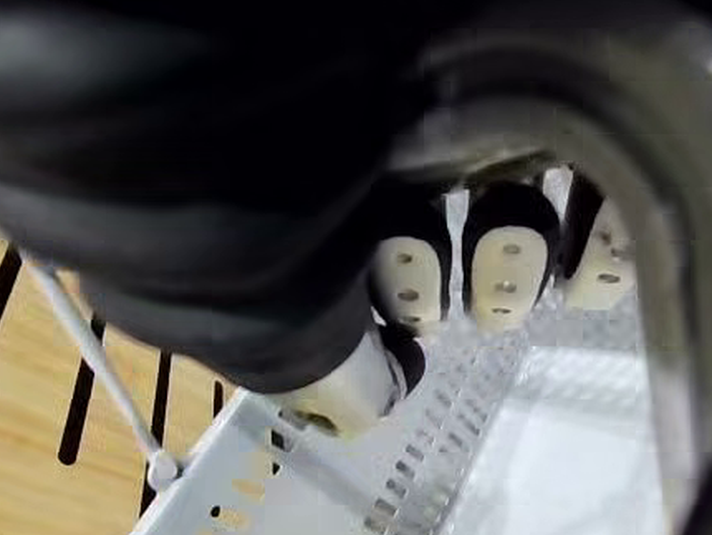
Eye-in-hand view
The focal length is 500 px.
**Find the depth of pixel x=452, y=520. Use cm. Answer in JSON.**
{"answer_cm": 33.7}

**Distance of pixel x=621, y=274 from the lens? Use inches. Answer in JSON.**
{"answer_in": 3.6}

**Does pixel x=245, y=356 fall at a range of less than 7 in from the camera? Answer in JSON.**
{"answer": true}

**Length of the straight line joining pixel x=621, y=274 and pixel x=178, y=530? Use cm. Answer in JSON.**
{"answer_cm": 23.0}

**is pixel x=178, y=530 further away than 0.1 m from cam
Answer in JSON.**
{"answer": true}

